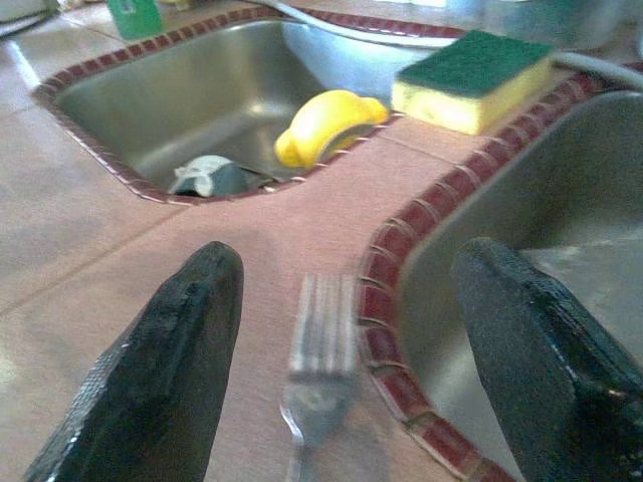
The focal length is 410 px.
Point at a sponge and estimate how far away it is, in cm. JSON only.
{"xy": [473, 77], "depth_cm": 24.8}
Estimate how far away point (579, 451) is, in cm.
6.1
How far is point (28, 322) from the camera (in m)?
0.178
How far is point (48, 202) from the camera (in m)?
0.252
